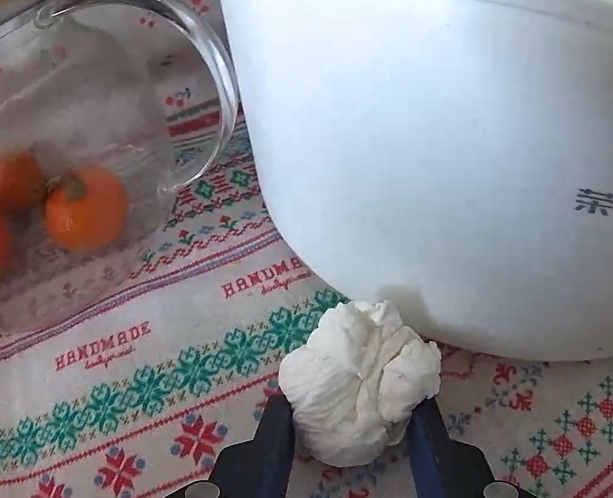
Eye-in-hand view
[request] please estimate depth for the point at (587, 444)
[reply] Seen from the camera, the point at (587, 444) lies at a depth of 4.4 inches.
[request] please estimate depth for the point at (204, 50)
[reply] Seen from the camera, the point at (204, 50) lies at a depth of 5.3 inches.
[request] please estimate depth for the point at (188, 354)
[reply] Seen from the camera, the point at (188, 354) lies at a depth of 5.9 inches.
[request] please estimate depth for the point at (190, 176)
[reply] Seen from the camera, the point at (190, 176) lies at a depth of 7.3 inches.
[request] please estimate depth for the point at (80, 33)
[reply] Seen from the camera, the point at (80, 33) lies at a depth of 5.4 inches.
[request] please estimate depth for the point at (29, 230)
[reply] Seen from the camera, the point at (29, 230) lies at a depth of 7.1 inches.
